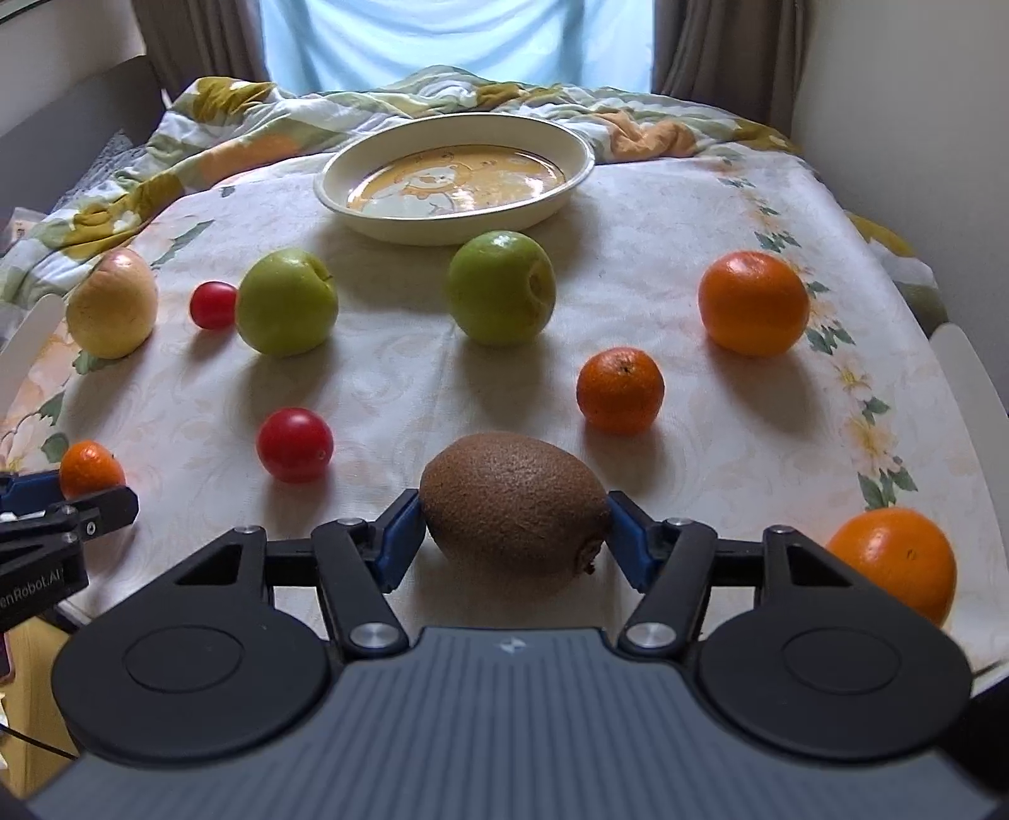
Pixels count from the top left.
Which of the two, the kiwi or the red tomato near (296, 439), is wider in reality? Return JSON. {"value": "kiwi"}
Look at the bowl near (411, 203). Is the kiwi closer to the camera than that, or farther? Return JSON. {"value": "closer"}
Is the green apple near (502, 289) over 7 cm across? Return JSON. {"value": false}
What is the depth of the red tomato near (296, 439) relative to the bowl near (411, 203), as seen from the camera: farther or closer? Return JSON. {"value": "closer"}
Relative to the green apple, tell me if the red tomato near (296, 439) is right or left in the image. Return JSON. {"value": "left"}
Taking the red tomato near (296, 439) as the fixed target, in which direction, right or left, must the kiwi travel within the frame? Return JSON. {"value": "left"}
